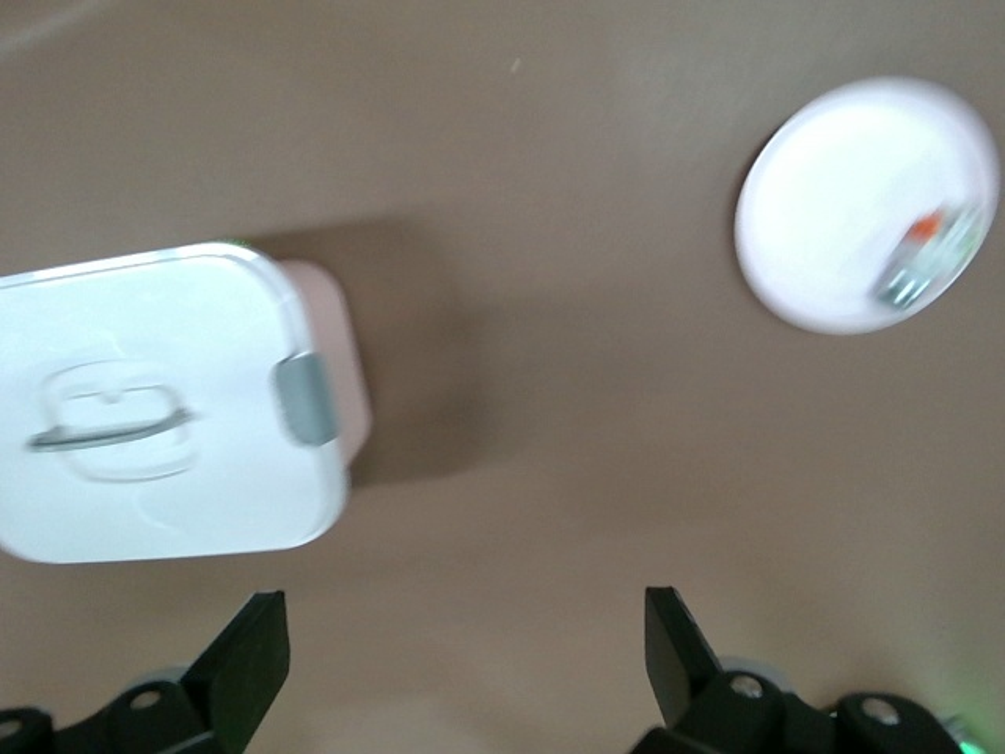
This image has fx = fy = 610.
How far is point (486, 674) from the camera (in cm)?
66.9
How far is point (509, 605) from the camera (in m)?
0.64
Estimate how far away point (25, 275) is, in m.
0.44
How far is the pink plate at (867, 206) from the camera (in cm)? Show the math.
Actual size ~ 18.2 cm
Edge pixels: (784, 123), (947, 286)
Size in pixels = sqrt((947 - 784)**2 + (286 - 123)**2) = 231 px
Distance from the camera = focal length * actual size / size in pixels = 610 * 18.2 / 231 = 48.1 cm
